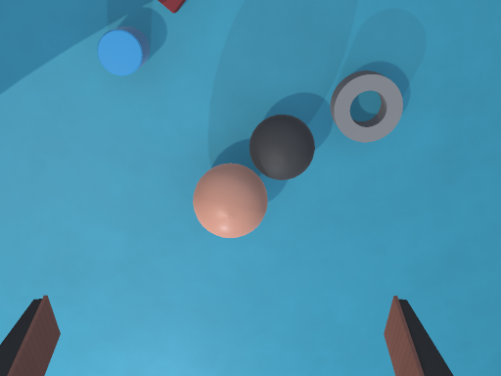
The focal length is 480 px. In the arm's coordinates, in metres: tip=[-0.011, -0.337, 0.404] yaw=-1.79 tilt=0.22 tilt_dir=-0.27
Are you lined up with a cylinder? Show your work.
Cylinder: at (123, 50)
Where the gripper would land: (234, 94)
Gap right in the picture: about -0.087 m
Gap up in the picture: about 0.041 m
Picture right, in the arm's axes = (cos(yaw), sin(yaw)) = (cos(-1.79), sin(-1.79)) = (-0.217, -0.976)
Picture up, in the arm's axes = (-sin(yaw), cos(yaw)) = (0.976, -0.217)
Move = gap right * picture right + gap up * picture up = -0.087 * (-0.217, -0.976) + 0.041 * (0.976, -0.217) = (0.059, 0.076) m
Target = tip + move = (-0.011, -0.337) + (0.059, 0.076) = (0.048, -0.261) m
Length of the move = sqrt(0.059^2 + 0.076^2) = 0.096 m
Lined up (within 0.02 m)? 0.096 >= 0.02, so no
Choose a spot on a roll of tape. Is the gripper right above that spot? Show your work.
Roll of tape: at (383, 117)
Where the gripper would land: (234, 94)
Gap right in the picture: about 0.129 m
Gap up in the picture: about -0.015 m
Picture right, in the arm's axes = (cos(yaw), sin(yaw)) = (cos(-1.79), sin(-1.79)) = (-0.217, -0.976)
Picture up, in the arm's axes = (-sin(yaw), cos(yaw)) = (0.976, -0.217)
Move = gap right * picture right + gap up * picture up = 0.129 * (-0.217, -0.976) + (-0.015) * (0.976, -0.217) = (-0.043, -0.123) m
Target = tip + move = (-0.011, -0.337) + (-0.043, -0.123) = (-0.054, -0.460) m
Length of the move = sqrt((-0.043)^2 + (-0.123)^2) = 0.130 m
Lined up (within 0.02 m)? 0.130 >= 0.02, so no
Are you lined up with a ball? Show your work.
Ball: at (282, 147)
Where the gripper would land: (234, 94)
Gap right in the picture: about 0.039 m
Gap up in the picture: about -0.031 m
Picture right, in the arm's axes = (cos(yaw), sin(yaw)) = (cos(-1.79), sin(-1.79)) = (-0.217, -0.976)
Picture up, in the arm's axes = (-sin(yaw), cos(yaw)) = (0.976, -0.217)
Move = gap right * picture right + gap up * picture up = 0.039 * (-0.217, -0.976) + (-0.031) * (0.976, -0.217) = (-0.039, -0.031) m
Target = tip + move = (-0.011, -0.337) + (-0.039, -0.031) = (-0.050, -0.368) m
Length of the move = sqrt((-0.039)^2 + (-0.031)^2) = 0.050 m
Lined up (within 0.02 m)? 0.050 >= 0.02, so no
